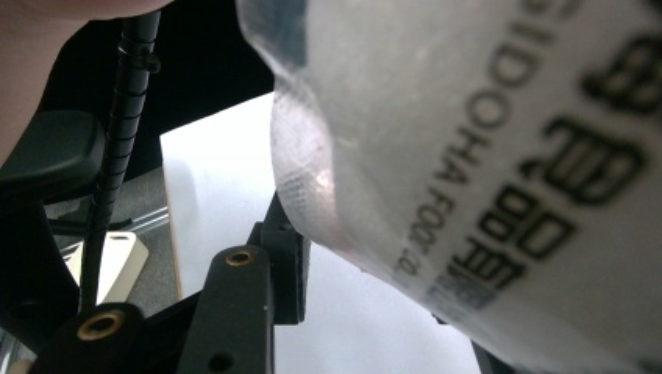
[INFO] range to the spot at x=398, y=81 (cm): 5
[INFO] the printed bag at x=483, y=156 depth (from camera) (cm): 4
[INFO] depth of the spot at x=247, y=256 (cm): 8
